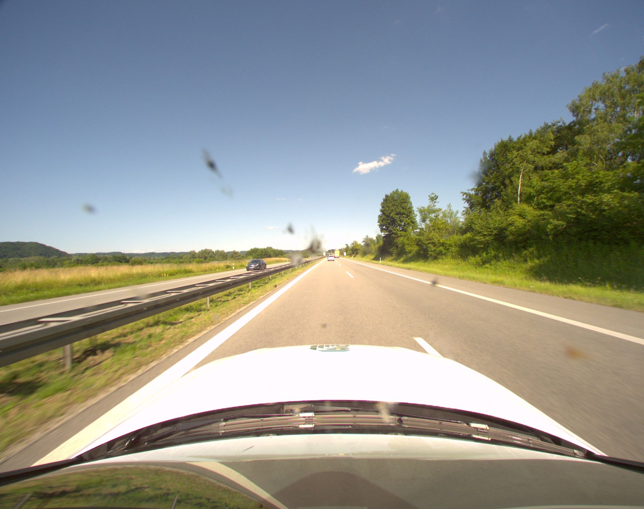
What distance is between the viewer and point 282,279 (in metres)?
14.6

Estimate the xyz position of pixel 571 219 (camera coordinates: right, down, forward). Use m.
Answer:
(13.28, -1.81, 13.08)

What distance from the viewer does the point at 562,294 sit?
8.37 meters

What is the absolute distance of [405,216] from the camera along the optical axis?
43.9m

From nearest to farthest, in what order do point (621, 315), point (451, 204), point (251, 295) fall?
point (621, 315) < point (251, 295) < point (451, 204)

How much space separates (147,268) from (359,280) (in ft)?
84.6

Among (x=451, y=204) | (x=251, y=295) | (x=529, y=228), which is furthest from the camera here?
(x=451, y=204)

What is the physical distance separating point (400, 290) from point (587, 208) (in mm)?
11420

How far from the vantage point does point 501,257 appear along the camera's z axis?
1712 cm

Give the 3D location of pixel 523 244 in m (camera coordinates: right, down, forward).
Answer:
(13.23, -0.59, 16.16)

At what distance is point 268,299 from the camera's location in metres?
8.30

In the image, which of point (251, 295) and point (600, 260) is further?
point (600, 260)

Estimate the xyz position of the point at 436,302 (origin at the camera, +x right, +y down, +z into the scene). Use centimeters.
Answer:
(334, 149, 733)

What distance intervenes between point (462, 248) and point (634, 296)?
56.5 feet

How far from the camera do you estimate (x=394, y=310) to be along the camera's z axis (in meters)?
6.40

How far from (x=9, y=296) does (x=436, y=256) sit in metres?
34.5

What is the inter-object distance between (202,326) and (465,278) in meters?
14.0

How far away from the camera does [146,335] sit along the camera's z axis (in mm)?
4646

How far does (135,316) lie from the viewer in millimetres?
4212

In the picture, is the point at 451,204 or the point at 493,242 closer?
the point at 493,242

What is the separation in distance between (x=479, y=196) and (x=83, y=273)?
56139 mm

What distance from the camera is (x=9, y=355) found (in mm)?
2554

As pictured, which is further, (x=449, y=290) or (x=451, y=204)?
(x=451, y=204)
